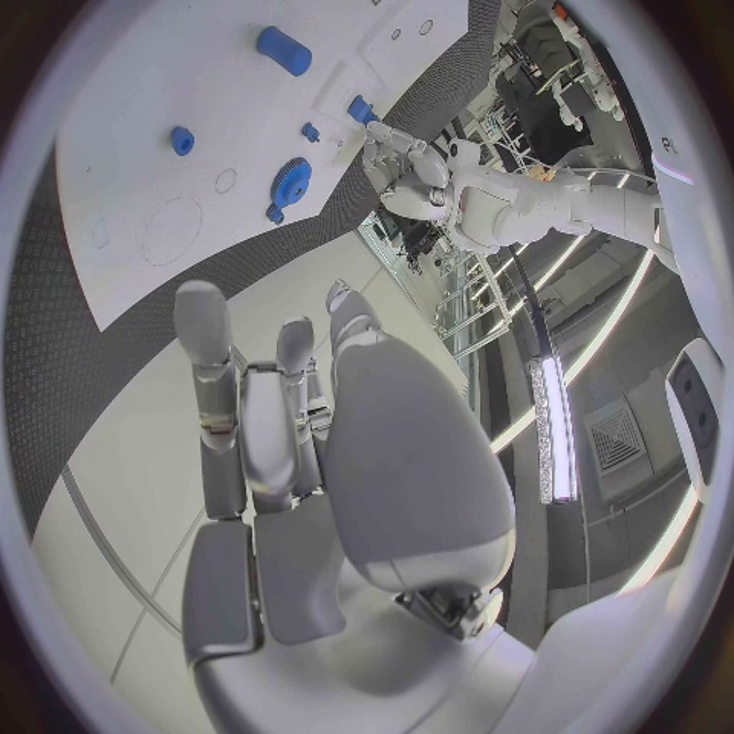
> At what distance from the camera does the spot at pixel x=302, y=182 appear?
0.223 m
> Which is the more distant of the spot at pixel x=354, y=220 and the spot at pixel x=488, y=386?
The spot at pixel x=488, y=386
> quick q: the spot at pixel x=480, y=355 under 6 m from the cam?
Yes
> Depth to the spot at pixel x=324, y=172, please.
0.276 m
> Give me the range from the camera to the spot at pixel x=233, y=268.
0.279 m
